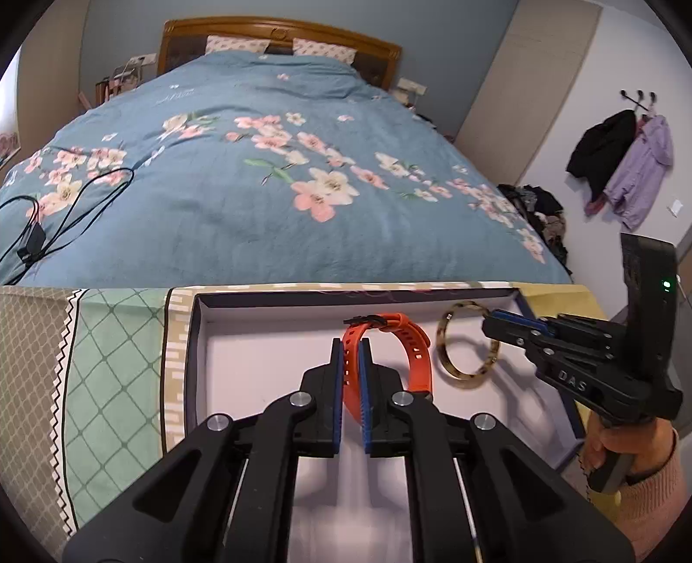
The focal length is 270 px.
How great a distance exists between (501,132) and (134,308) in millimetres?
2396

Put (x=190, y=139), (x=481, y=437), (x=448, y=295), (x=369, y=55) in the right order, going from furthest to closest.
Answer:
(x=369, y=55) → (x=190, y=139) → (x=448, y=295) → (x=481, y=437)

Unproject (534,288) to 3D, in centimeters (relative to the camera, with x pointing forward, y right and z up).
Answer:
(29.9, 25.7, -1.0)

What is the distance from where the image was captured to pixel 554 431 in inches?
6.80

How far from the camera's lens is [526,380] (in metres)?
0.207

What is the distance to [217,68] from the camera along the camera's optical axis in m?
0.986

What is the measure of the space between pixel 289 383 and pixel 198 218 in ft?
0.836

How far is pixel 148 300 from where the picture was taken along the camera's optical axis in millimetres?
154

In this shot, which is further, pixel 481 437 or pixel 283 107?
pixel 283 107

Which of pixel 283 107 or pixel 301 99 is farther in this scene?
pixel 301 99

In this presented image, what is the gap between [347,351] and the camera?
12.6cm

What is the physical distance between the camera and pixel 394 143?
80.6 centimetres

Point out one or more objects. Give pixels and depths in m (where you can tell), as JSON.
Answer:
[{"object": "orange watch band", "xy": [407, 342]}, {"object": "patterned cloth", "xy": [111, 346]}, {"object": "blue floral quilt", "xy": [259, 172], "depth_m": 0.370}, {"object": "open box", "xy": [207, 320], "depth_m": 0.155}]

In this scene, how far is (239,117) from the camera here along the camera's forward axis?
0.499 metres

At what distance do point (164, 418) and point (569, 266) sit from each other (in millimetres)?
1867

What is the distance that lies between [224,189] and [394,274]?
0.894 ft

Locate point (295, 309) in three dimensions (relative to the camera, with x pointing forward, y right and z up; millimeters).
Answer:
(173, -33, -18)

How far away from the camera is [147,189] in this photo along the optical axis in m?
0.293
